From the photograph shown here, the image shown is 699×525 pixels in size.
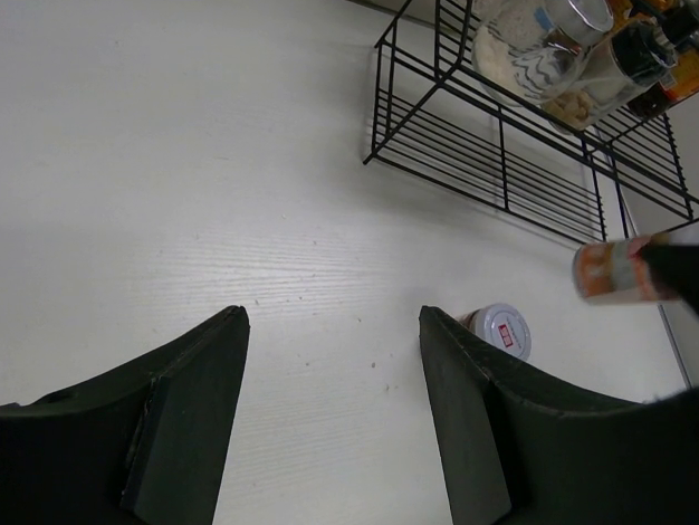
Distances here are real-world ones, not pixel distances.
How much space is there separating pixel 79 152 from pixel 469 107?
0.511 metres

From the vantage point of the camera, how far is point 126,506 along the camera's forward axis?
72 millimetres

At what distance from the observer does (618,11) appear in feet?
1.473

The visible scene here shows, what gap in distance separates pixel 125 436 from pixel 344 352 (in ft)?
1.180

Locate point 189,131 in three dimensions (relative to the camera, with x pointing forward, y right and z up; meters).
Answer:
(0.418, -0.154, 0.126)

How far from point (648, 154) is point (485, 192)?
1.452ft

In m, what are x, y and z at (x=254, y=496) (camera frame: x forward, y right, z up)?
(0.345, -0.076, -0.187)

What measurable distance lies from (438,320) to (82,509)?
92 mm

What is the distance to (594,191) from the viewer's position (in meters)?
0.742

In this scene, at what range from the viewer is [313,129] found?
492 mm

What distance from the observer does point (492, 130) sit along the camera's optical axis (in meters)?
0.656

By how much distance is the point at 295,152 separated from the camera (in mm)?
470

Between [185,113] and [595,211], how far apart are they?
646 mm

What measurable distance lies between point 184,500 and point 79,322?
0.287 metres

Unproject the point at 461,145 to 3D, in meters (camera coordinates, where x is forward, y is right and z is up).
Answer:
(0.607, 0.156, 0.162)

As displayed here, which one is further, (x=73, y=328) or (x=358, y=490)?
(x=358, y=490)

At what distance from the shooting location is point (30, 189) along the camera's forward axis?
1.110 feet

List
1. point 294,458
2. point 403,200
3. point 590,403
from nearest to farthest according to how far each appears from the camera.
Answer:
point 590,403 < point 294,458 < point 403,200

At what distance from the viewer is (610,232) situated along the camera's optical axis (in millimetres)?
726

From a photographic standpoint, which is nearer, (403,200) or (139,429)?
(139,429)

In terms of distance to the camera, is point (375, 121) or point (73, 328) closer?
point (73, 328)

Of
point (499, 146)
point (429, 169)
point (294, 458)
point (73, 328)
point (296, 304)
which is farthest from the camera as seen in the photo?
point (499, 146)

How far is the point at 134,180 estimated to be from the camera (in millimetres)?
379
